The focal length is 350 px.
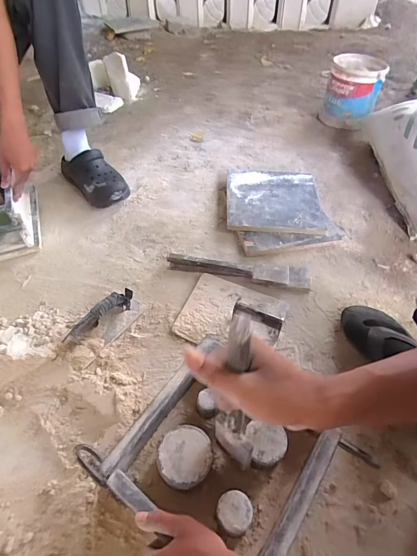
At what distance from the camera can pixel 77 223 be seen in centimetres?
87.3

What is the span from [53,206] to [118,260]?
0.825 feet

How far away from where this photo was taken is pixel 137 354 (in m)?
0.68

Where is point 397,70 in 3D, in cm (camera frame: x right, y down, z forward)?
(85.1, -93.8, 154.6)

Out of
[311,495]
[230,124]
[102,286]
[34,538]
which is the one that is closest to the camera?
[311,495]

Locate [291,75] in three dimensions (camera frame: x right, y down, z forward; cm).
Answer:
(35.3, -86.7, 146.4)

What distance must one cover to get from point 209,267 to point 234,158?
0.46 metres

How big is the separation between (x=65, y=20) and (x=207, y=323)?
676mm

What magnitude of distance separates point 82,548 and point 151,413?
21.0cm

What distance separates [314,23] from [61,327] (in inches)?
81.53

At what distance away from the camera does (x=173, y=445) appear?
475 millimetres

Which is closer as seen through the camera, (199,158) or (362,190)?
(362,190)

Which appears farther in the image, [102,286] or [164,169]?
[164,169]

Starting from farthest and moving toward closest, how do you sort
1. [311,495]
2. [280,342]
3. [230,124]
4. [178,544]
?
[230,124] > [280,342] > [311,495] > [178,544]

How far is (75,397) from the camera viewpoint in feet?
2.03

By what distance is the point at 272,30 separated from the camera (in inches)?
72.46

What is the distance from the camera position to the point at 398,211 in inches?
35.97

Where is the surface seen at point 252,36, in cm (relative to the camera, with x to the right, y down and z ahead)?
(22.6, -125.6, 176.7)

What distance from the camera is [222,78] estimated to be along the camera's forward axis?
1.42 meters

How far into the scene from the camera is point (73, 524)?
0.50m

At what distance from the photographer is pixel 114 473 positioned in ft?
1.49

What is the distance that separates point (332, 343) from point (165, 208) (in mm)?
519

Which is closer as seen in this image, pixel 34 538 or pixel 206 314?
pixel 34 538
